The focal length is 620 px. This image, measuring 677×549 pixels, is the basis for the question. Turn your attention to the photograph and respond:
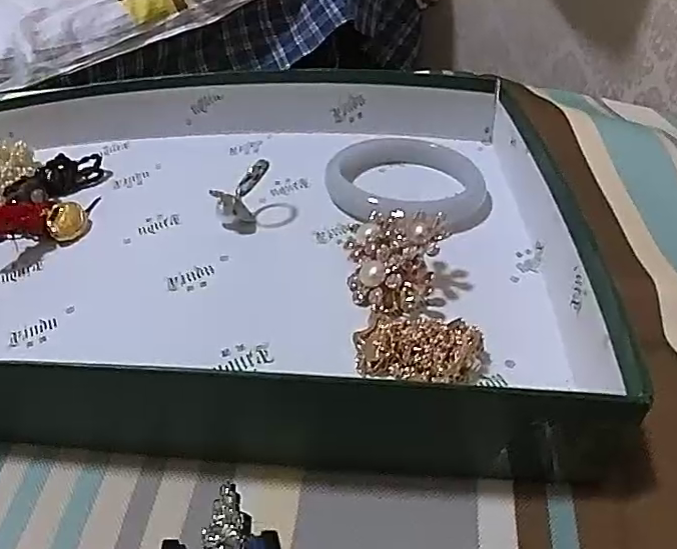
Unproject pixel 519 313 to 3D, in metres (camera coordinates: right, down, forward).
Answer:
(0.062, 0.011, 0.204)

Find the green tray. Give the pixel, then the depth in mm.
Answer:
[134, 404], 138 mm

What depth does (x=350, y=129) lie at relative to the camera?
0.31 metres

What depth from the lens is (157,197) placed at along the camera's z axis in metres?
0.26

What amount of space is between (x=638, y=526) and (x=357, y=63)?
895 millimetres

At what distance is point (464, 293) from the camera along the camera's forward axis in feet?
0.69

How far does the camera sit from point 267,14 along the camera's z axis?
0.79 metres

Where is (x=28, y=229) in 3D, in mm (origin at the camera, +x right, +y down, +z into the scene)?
(-126, -23, 231)

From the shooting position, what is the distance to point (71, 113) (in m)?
0.31

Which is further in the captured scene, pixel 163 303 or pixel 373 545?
pixel 163 303

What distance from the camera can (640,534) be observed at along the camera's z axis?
0.14 meters

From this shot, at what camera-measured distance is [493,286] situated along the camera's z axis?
0.21 meters

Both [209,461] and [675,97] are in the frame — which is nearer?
[209,461]

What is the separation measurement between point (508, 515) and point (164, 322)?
0.12m

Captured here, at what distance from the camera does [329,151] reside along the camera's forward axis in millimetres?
295

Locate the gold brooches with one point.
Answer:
(418, 314)

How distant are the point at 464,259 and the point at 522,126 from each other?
0.253ft

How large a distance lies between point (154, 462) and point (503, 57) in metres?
0.92

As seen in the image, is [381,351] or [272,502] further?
[381,351]
